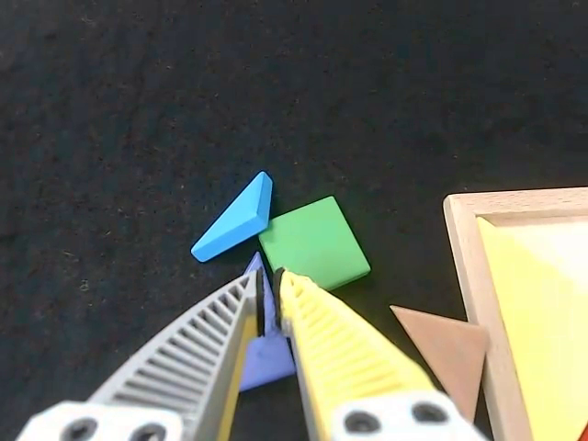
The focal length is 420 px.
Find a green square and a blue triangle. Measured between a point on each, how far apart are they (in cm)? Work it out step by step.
Green square: at (315, 241), depth ≈ 16.8 cm
Blue triangle: at (234, 221), depth ≈ 16.5 cm
Gap across the image ≈ 3.3 cm
Depth gap = 16.8 - 16.5 = 0.3 cm
Straight-line distance = sqrt(gap across the image^2 + depth gap^2) = sqrt(3.3^2 + 0.3^2) = 3.3 cm
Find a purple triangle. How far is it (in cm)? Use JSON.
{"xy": [262, 359], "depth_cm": 14.9}
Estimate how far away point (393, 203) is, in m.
0.18
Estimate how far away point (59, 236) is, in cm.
18.0
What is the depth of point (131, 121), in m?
0.20
